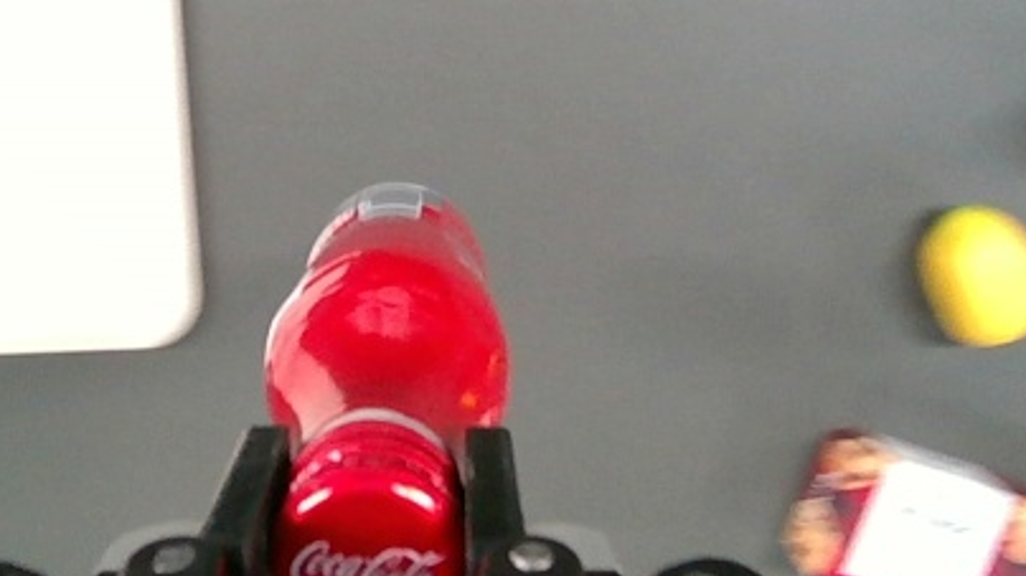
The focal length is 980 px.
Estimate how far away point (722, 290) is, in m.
0.551
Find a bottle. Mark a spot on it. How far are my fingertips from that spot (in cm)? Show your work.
Where the fingertips would meet: pixel (364, 482), depth ≈ 15.5 cm
Bottle: pixel (389, 353), depth ≈ 15.7 cm
Forward = object depth − fingertip depth = 15.7 − 15.5 = 0.2 cm
Right of the fingertips ≈ 0.4 cm
Down from the fingertips ≈ -2.0 cm
Distance = √(forward² + right² + down²) = √(0.2² + 0.4² + (-2.0)²) = 2.0 cm
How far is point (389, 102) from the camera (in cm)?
53.5
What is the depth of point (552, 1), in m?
0.531
